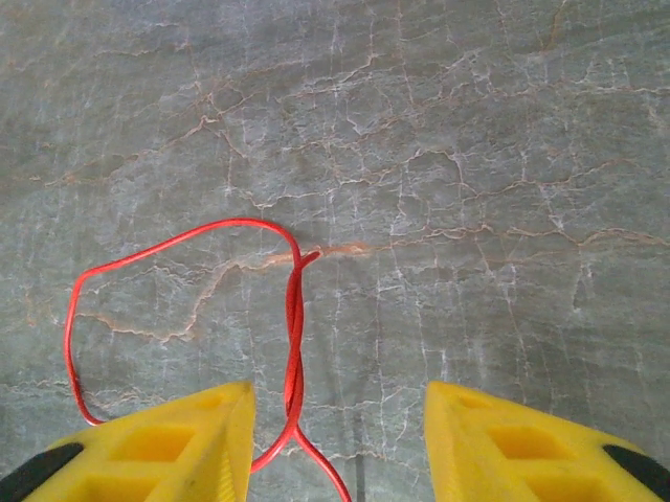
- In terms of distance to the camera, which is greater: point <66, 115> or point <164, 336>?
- That's point <66, 115>.
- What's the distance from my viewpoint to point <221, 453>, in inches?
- 2.7 inches, roughly.
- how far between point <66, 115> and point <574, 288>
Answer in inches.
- Roughly 13.9 inches in a straight line.
